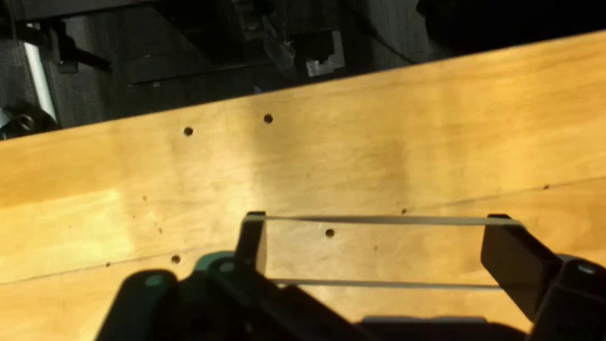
(1) From the camera's point of view, is the spot at pixel (412, 297) more than 30 cm away?
Solution: yes
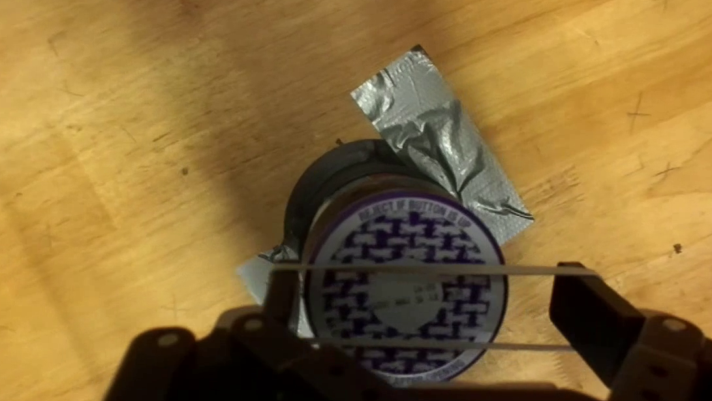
(2) From the camera's point of view, is the lid at (409, 234) more than 9 cm away?
Solution: yes
